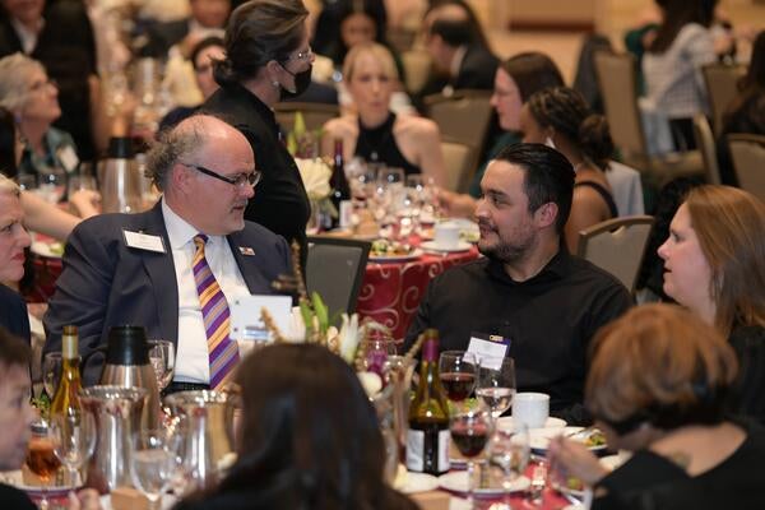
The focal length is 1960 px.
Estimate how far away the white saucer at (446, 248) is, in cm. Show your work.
Edge pixels: (420, 246), (472, 247)
Physical size ≈ 20.7 cm
Size in the image = √((472 - 420)² + (247 - 246)²) = 52 px
Distance = focal length · physical size / size in the image = 1960 · 20.7 / 52 = 780.2 cm
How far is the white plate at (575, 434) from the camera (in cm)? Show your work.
Edge pixels: (528, 442), (603, 437)
Physical size ≈ 17.4 cm
Size in the image = √((603 - 528)² + (442 - 437)²) = 75 px
Distance = focal length · physical size / size in the image = 1960 · 17.4 / 75 = 454.7 cm
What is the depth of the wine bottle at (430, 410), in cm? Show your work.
Edge pixels: (428, 329), (428, 474)
Physical size ≈ 30.6 cm
Size in the image = 474 - 329 = 145 px
Distance = focal length · physical size / size in the image = 1960 · 30.6 / 145 = 413.6 cm
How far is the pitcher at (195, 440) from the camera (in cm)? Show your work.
Edge pixels: (193, 390), (193, 489)
Physical size ≈ 19.4 cm
Size in the image = 489 - 390 = 99 px
Distance = focal length · physical size / size in the image = 1960 · 19.4 / 99 = 384.1 cm
